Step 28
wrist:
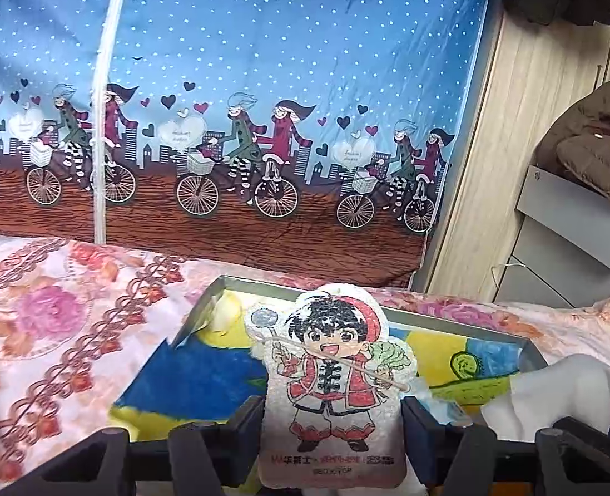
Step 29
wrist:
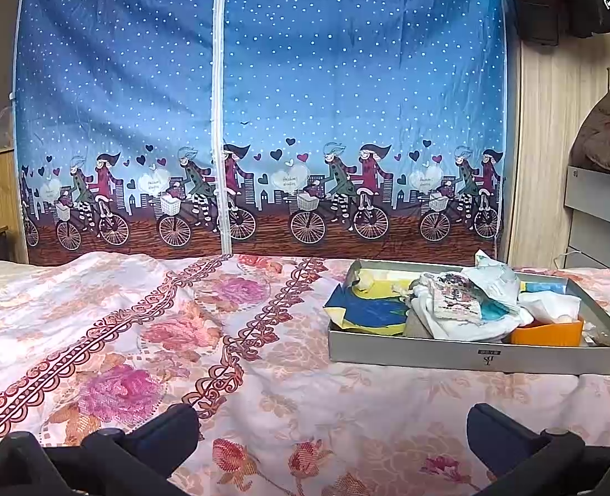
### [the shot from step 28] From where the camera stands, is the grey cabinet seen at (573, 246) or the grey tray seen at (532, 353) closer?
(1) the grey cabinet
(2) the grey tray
2

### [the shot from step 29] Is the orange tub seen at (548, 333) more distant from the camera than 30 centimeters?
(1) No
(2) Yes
2

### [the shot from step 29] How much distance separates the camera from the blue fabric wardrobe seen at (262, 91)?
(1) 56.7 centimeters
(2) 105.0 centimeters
2

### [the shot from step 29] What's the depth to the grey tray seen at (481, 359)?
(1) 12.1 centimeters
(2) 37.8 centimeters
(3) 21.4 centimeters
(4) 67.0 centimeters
2

